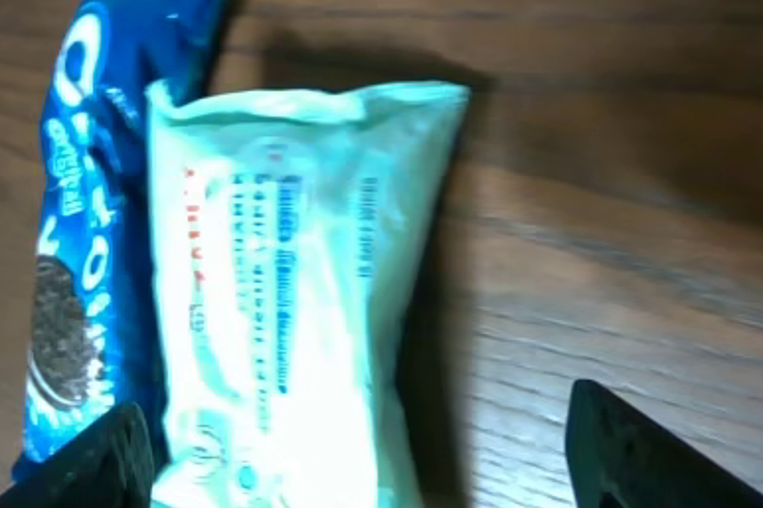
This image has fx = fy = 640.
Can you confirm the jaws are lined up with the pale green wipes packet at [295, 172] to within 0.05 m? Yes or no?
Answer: Yes
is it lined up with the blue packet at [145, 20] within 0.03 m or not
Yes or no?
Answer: No
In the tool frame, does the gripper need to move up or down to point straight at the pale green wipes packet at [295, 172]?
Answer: Up
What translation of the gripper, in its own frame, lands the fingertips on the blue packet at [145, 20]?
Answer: Left 0.056 m / up 0.045 m / forward 0.116 m
